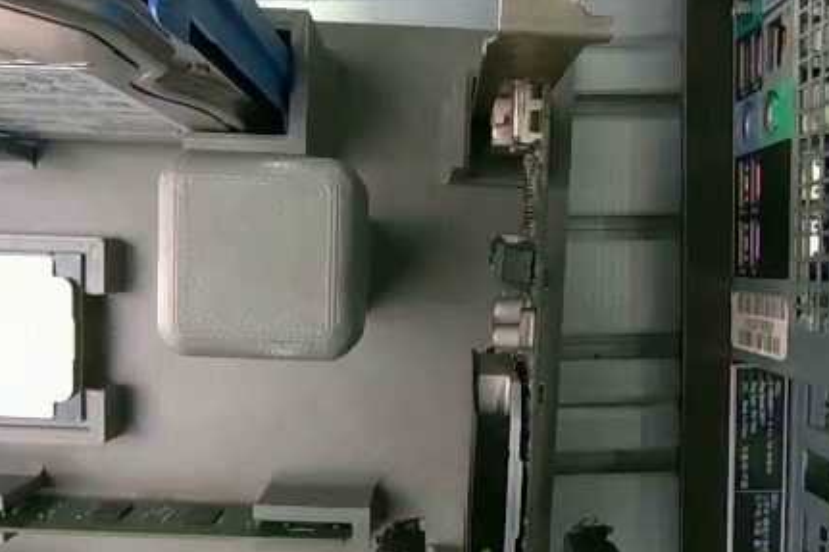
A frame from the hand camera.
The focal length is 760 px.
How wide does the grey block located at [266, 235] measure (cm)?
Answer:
About 3.0 cm
